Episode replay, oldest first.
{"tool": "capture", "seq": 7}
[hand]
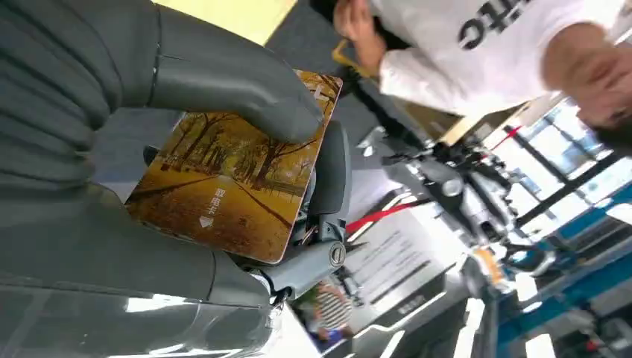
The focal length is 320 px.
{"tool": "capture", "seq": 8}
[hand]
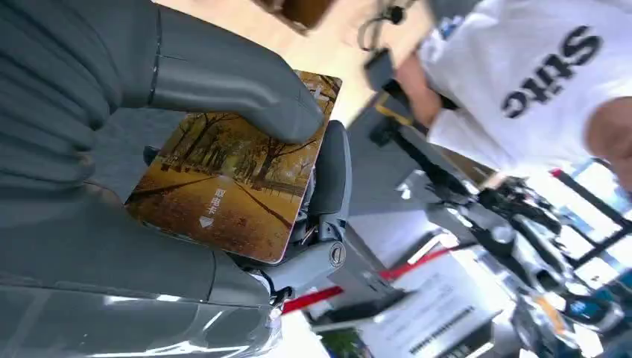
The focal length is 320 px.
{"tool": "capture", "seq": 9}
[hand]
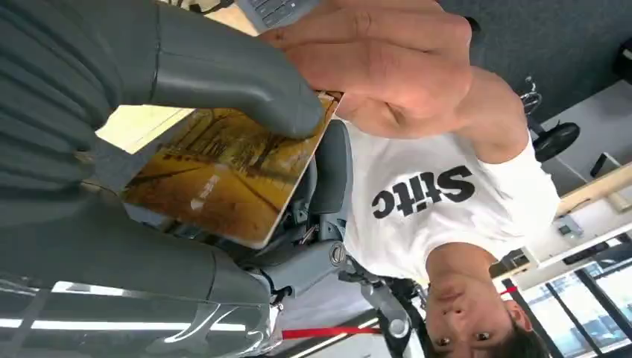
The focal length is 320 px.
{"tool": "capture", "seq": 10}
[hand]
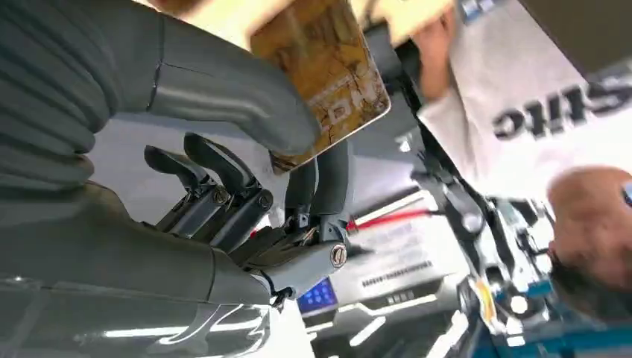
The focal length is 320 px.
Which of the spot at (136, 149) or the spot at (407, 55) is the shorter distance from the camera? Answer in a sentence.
The spot at (407, 55) is closest.
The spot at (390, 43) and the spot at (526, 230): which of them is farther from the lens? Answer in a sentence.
It's the spot at (526, 230).
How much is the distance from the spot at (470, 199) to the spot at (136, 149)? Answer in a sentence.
I'd say 6.3ft.
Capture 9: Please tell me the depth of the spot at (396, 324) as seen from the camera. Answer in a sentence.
It's roughly 5.1ft from the lens.
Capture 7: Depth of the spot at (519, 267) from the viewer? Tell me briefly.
5.7ft or so.
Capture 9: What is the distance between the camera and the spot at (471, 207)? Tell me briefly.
Around 2.5ft.
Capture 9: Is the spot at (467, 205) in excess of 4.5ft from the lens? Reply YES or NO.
NO
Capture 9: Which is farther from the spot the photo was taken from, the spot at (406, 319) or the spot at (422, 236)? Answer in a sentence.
The spot at (406, 319) is the more distant one.
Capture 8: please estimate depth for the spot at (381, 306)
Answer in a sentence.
That's 4.1ft.
